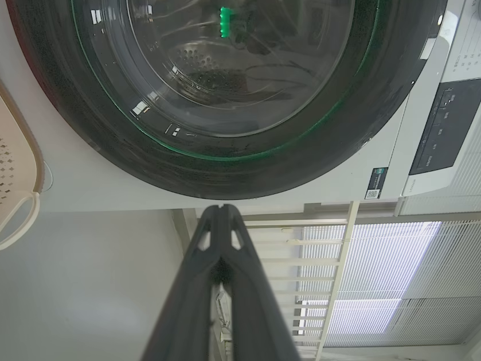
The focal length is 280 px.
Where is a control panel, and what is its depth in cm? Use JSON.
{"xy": [450, 127], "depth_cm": 42.3}
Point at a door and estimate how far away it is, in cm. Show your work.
Pixel: (368, 127)
Endpoints: (39, 83), (414, 83)
Span in pixels = 414 − 39 = 375 px
Actual span ≈ 46.0 cm
Distance = focal length × actual span / span in pixels = 280 × 46.0 / 375 = 34.3 cm
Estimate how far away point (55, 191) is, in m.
0.50
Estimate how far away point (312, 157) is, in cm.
39.5
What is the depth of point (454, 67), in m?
0.37
